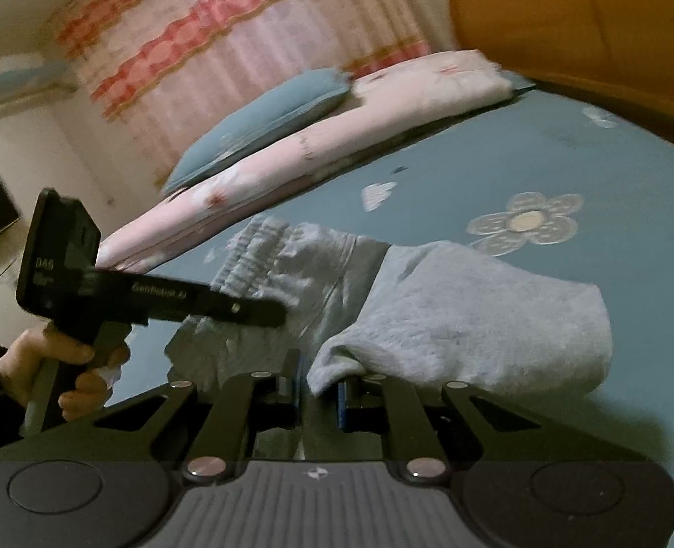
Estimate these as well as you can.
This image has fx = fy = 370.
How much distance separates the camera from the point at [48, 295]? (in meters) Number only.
0.173
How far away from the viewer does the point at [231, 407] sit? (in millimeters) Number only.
75
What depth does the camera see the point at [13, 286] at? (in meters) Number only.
1.536
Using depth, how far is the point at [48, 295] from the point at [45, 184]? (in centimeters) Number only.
262.7
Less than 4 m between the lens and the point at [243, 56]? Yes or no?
Yes.
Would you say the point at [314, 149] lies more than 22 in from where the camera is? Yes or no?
Yes.
